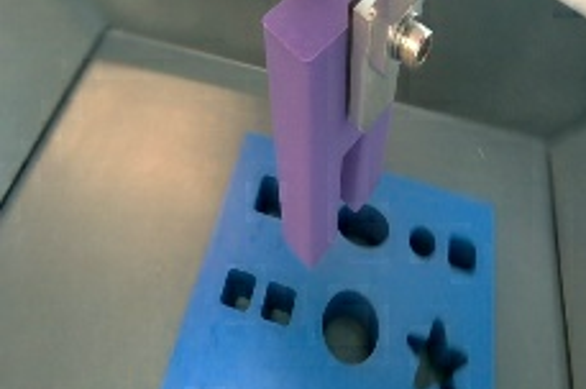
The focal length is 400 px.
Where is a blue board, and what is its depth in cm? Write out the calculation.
Position in the image: (369, 367)
Endpoints: (188, 312), (492, 312)
Span in the image = 492 - 188 = 304 px
Actual span ≈ 23.3 cm
Distance = focal length · actual span / span in the image = 400 · 23.3 / 304 = 30.7 cm
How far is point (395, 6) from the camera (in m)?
0.113
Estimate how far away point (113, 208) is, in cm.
38.8
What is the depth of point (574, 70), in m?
0.388
